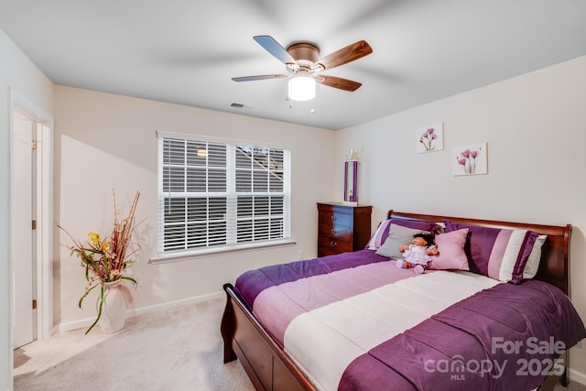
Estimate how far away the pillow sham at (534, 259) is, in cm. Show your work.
Endpoints: (542, 235), (527, 279)
Real size ~ 36.6 cm
Size in pixels = sqrt((542 - 527)**2 + (279 - 235)**2) = 46 px
Focal length ~ 260 px
Depth = focal length * real size / size in pixels = 260 * 36.6 / 46 = 206.9 cm
